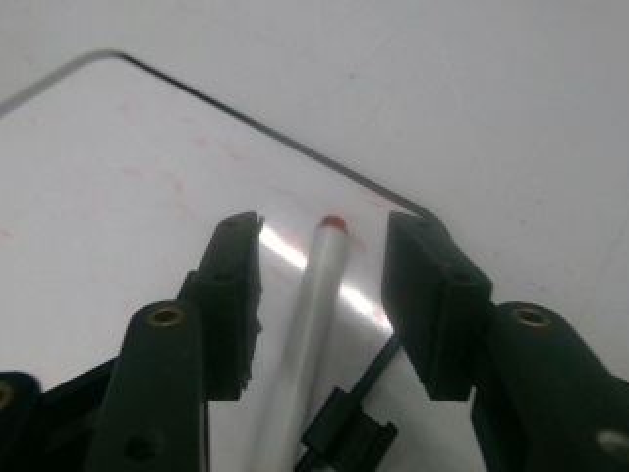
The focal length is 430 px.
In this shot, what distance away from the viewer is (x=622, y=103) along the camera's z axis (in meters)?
0.181

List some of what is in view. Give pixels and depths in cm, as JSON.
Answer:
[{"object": "pen", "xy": [313, 325], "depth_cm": 12.9}]

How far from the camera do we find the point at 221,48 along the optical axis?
8.62 inches

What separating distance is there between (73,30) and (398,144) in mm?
204

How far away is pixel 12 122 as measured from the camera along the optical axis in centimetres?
19.1

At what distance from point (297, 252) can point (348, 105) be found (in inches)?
3.15

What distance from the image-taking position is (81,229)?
0.504 feet

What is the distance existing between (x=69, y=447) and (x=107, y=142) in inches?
5.92

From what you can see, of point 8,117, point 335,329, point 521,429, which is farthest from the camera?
point 8,117

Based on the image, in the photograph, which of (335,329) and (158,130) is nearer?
(335,329)

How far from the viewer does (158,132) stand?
0.181m

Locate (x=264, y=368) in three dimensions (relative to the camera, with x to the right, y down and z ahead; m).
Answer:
(-0.015, 0.038, 0.122)

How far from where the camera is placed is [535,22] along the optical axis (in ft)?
0.706

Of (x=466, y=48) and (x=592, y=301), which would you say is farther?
(x=466, y=48)

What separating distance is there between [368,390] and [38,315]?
0.108 meters

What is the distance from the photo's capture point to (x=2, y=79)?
21.7cm

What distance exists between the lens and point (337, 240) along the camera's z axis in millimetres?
146

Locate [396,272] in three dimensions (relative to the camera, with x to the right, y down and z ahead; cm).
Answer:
(1.8, 0.8, 9.7)
